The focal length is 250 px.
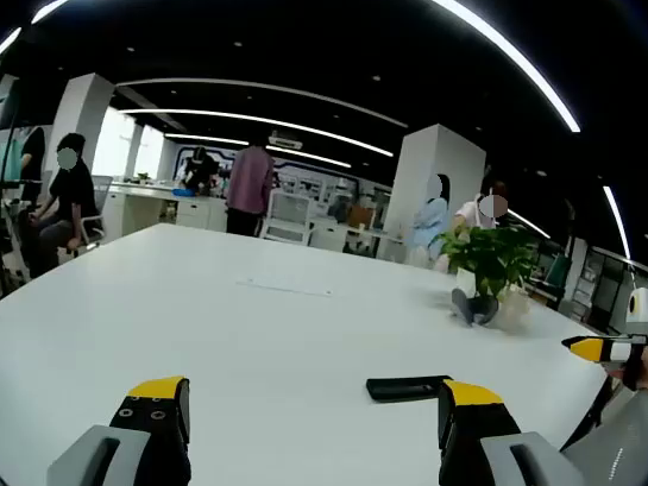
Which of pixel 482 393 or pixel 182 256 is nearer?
pixel 482 393

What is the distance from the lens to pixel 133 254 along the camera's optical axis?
1.795 feet

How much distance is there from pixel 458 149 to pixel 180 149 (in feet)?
14.72

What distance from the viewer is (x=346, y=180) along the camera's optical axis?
4.28 meters

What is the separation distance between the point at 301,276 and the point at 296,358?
0.39 metres

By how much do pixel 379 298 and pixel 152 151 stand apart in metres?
4.87

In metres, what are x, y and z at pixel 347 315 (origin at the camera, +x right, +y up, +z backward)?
(0.052, -0.158, -0.532)

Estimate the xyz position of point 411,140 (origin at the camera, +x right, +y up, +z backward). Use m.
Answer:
(1.136, 1.330, -2.932)

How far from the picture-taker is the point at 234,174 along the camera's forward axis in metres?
2.08

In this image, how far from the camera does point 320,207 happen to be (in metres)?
3.13

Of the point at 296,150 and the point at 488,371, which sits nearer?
the point at 488,371

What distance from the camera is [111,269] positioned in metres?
0.43

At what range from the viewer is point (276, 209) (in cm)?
231.8

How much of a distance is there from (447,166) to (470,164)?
1.147 feet

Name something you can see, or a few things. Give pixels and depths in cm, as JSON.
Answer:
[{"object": "black remote control", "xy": [406, 389], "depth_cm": 29.2}, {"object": "white table", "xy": [221, 320], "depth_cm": 39.0}]

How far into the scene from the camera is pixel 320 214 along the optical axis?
307.1 centimetres

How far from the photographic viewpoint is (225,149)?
3.89 meters

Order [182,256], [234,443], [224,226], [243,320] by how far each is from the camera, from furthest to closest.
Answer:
[224,226] > [182,256] > [243,320] > [234,443]
